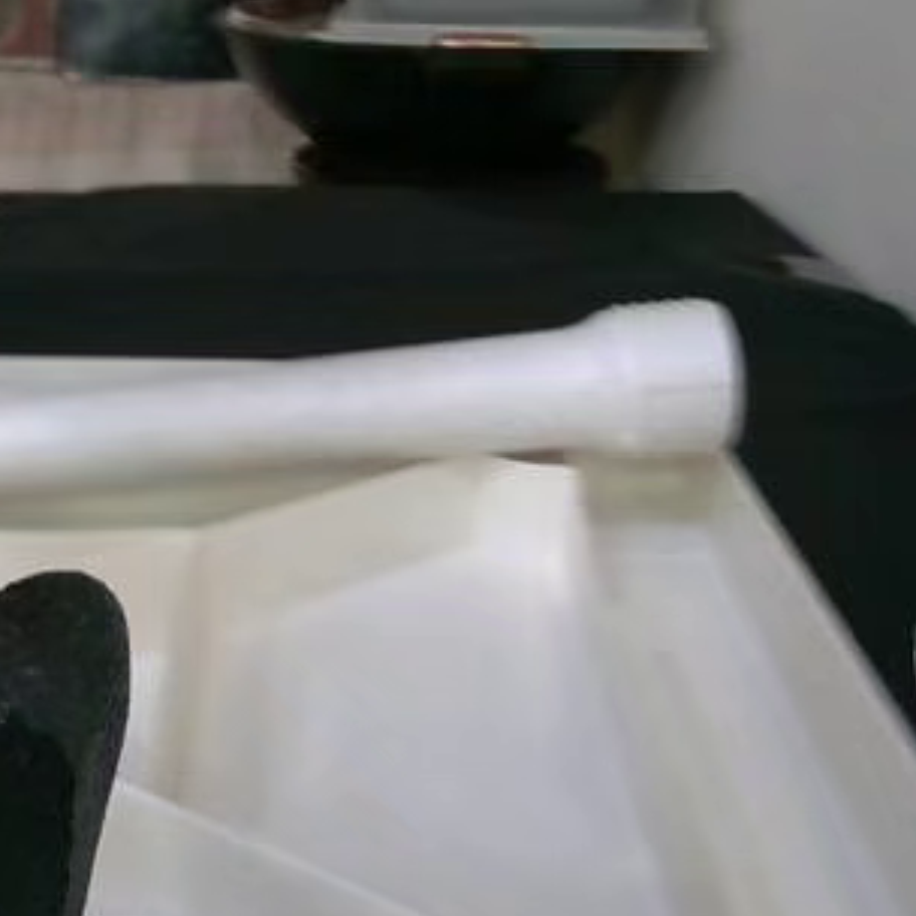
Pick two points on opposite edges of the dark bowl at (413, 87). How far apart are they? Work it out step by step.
True size ≈ 27.7 cm
Edge pixels: (232, 52), (593, 123)
Size in the image = √((593 - 232)² + (123 - 52)²) = 368 px
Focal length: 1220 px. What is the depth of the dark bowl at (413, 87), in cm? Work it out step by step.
Depth = focal length × true size / size in the image = 1220 × 27.7 / 368 = 91.8 cm
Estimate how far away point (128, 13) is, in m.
1.087
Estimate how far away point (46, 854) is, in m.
0.079
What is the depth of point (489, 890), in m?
0.239
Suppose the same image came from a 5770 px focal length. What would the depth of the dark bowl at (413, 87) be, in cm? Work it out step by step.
Depth = focal length × true size / size in the image = 5770 × 27.7 / 368 = 434.3 cm
